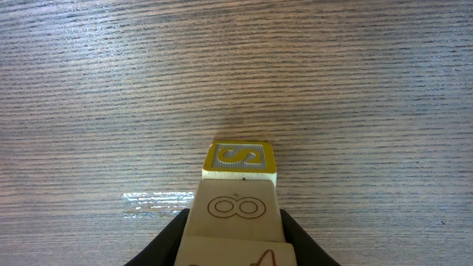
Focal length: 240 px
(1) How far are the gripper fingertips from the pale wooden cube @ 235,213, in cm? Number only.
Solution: 2
